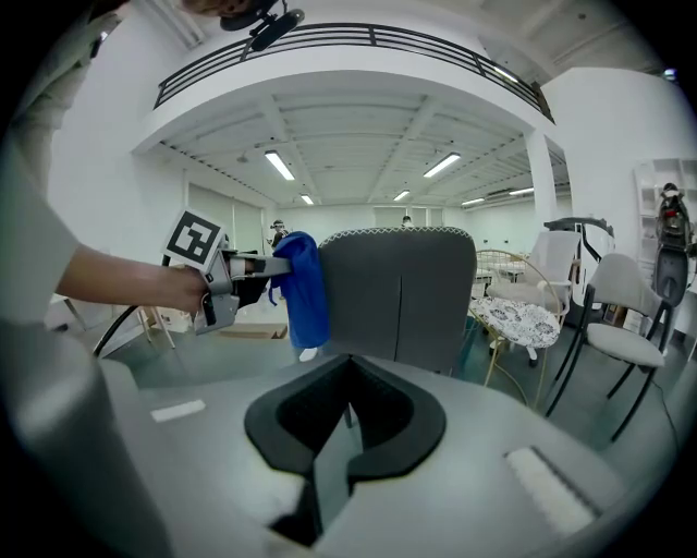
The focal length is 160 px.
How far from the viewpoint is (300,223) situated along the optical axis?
5.38 metres

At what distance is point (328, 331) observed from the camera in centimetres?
30.2

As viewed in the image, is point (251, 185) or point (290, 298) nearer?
point (290, 298)

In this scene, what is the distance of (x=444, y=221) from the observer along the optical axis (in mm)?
5551

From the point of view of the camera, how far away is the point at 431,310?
30.9 cm

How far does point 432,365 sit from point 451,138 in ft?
11.45

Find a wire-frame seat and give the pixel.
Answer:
(522, 322)

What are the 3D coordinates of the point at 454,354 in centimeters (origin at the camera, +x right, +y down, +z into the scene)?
(27.8, 21.1, 37.2)

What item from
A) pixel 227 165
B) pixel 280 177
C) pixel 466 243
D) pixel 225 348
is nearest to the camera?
pixel 466 243

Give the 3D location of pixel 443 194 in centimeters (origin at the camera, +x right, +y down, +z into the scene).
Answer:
(327.6, -285.1, 498.3)

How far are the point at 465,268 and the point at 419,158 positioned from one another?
3.91m

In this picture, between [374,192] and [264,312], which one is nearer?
[264,312]

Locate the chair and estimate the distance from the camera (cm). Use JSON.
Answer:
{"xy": [402, 294], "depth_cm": 29.4}

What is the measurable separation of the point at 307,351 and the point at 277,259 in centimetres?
104.8

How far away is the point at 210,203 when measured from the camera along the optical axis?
3.00m

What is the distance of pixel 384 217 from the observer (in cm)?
550.3

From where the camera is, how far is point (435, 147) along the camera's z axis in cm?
246.9

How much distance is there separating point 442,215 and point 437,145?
146.27 inches

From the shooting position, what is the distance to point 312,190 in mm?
4479
